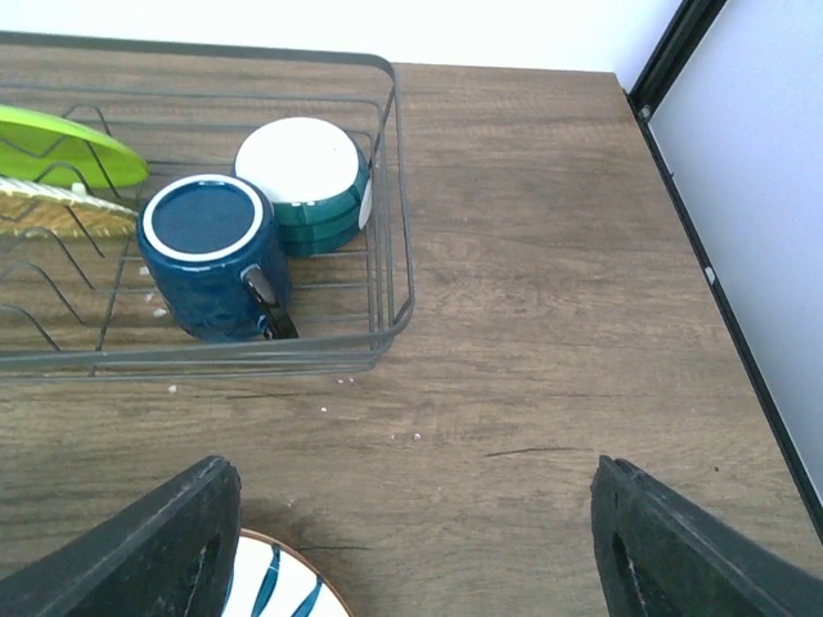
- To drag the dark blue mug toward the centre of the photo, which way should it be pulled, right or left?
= right
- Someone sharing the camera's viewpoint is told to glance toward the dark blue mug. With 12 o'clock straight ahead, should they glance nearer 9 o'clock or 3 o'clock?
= 9 o'clock
